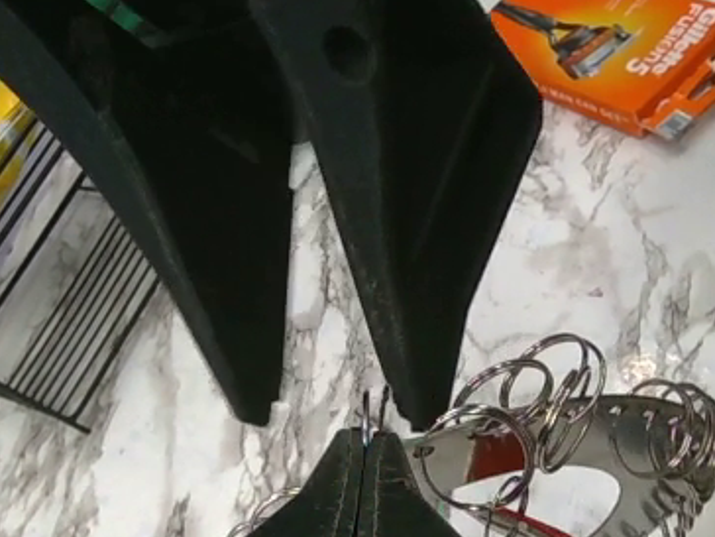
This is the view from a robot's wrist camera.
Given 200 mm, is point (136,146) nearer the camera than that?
Yes

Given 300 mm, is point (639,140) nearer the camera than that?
No

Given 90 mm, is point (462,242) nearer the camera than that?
No

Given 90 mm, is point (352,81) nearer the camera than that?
No

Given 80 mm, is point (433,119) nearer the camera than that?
No

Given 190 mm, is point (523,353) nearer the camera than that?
No

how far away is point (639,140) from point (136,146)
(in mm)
416 mm

